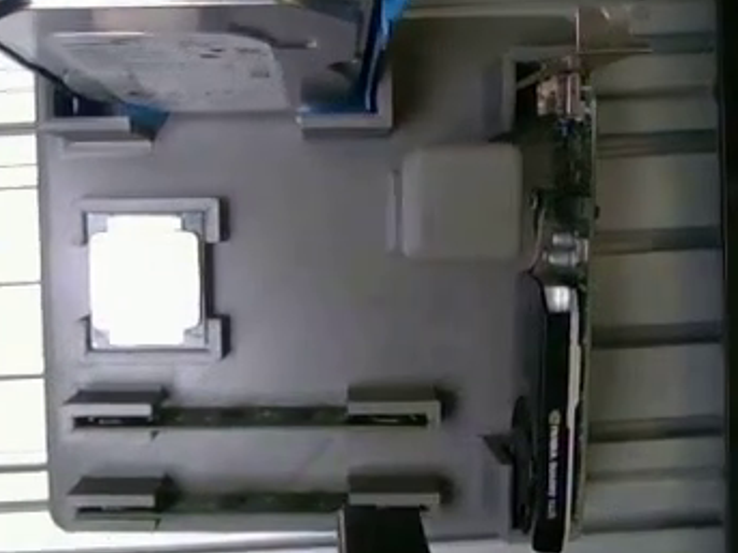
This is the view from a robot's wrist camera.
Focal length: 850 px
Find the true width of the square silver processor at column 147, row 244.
Looks like 0.046 metres.
